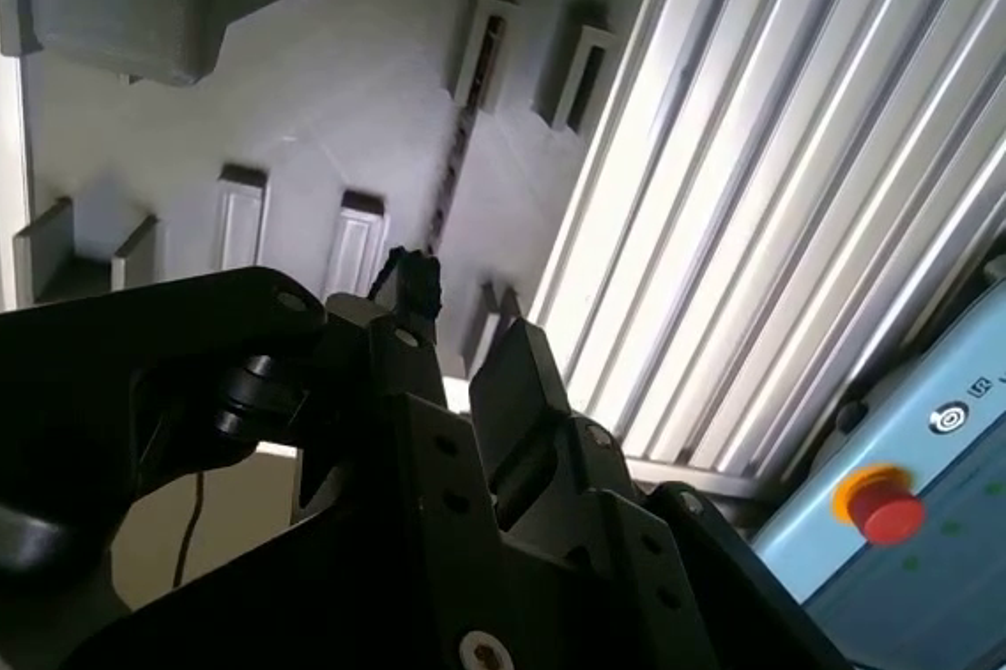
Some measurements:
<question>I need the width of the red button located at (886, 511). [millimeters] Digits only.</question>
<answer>26</answer>
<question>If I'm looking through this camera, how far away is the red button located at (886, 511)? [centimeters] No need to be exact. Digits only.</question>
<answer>31</answer>
